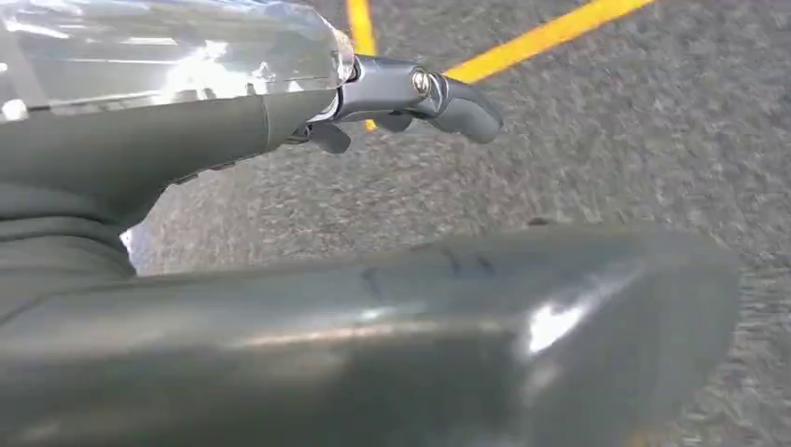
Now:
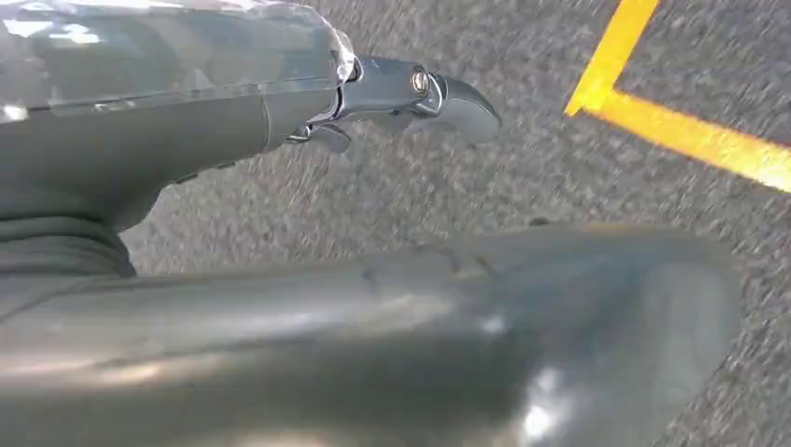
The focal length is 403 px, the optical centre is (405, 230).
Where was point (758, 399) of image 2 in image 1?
out of view
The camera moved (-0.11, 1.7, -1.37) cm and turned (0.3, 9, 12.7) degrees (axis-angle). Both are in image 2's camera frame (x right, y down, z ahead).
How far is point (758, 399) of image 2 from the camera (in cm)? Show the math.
Match in image 1: out of view, so can't triangulate
Depth by eye ≈ 30.1 cm
